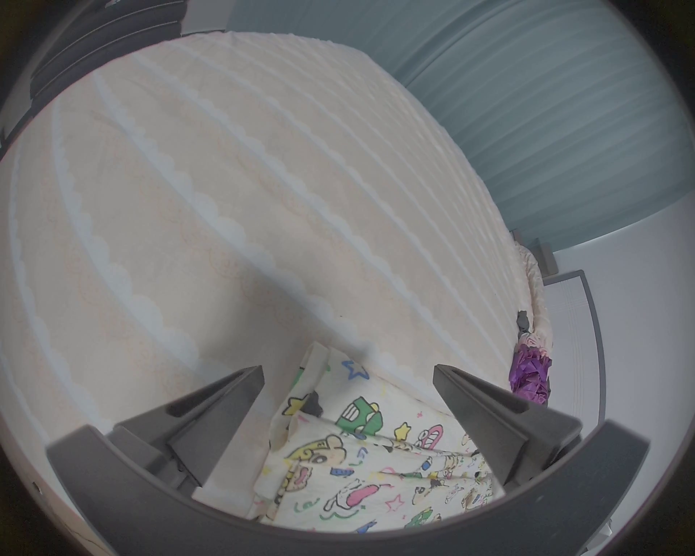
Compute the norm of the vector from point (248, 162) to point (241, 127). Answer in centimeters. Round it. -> 5 centimetres
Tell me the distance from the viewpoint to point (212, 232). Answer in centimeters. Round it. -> 11 centimetres
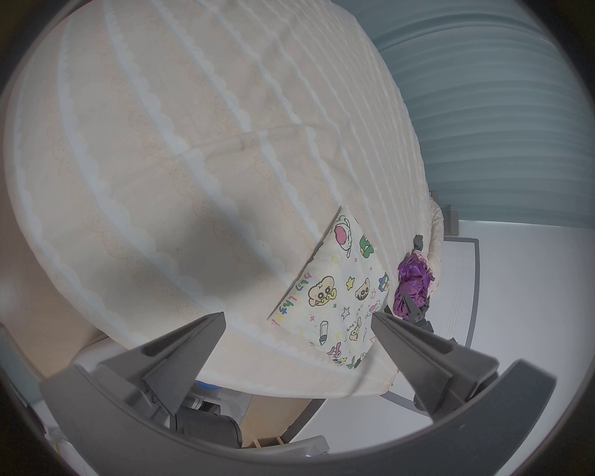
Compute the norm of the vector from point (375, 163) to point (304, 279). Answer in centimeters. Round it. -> 34 centimetres
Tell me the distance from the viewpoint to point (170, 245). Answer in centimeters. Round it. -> 11 centimetres
